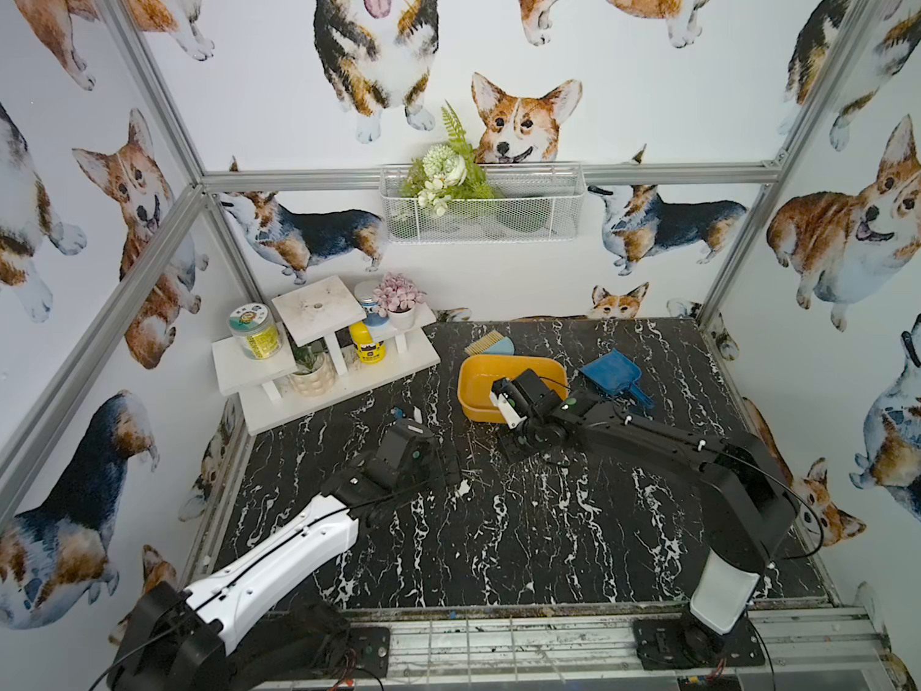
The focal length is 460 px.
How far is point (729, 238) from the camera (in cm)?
109.9
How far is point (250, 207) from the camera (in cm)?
100.2
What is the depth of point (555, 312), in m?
1.263
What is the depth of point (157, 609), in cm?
41.3
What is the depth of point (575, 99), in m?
0.860
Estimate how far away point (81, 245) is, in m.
0.655
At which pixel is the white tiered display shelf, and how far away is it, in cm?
(338, 355), 106.2 cm
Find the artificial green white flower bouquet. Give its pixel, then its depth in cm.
(450, 170), 78.5 cm
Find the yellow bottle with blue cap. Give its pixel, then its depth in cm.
(370, 351), 109.3 cm
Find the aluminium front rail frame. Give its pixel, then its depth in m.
(425, 642), 0.764 m
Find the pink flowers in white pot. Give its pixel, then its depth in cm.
(396, 298), 92.9 cm
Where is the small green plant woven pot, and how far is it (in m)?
(314, 372), 1.027 m
